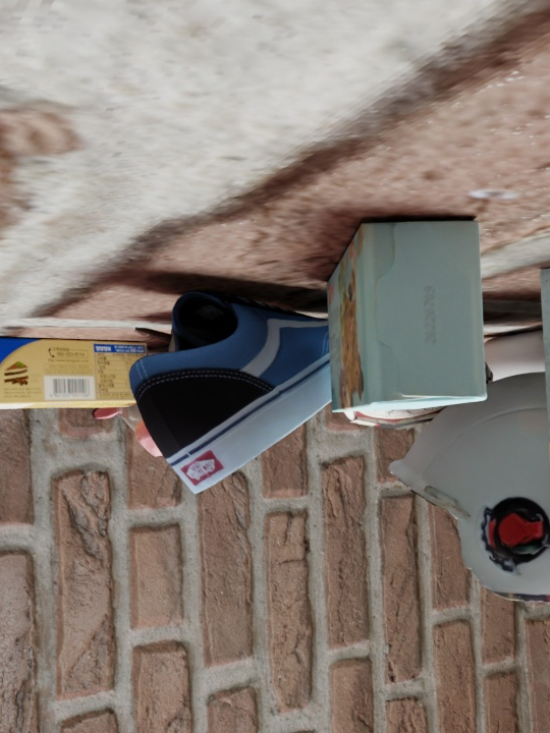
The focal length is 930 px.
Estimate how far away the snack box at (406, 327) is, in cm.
45.2
